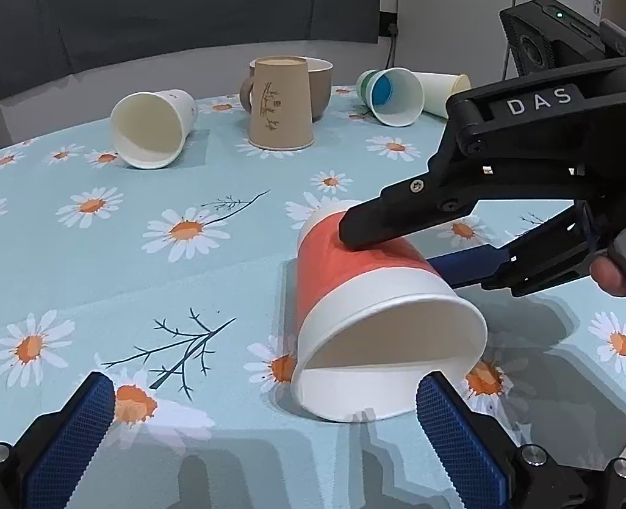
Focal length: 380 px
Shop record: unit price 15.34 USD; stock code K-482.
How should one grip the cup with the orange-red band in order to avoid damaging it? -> Gently, without squeezing hard
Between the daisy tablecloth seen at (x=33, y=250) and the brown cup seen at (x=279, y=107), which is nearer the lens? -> the daisy tablecloth
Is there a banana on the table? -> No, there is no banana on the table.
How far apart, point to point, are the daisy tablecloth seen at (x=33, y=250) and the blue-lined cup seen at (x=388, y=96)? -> around 47.8 cm
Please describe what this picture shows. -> Several cups rest on a light blue tablecloth with a daisy pattern, while black gripper parts extend into view around a cup lying on its side.
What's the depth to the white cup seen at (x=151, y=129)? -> around 31.0 cm
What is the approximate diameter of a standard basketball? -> About 24 centimetres
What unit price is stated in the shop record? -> 15.34 USD
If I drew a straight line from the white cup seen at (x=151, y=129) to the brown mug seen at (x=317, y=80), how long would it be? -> around 18.8 cm
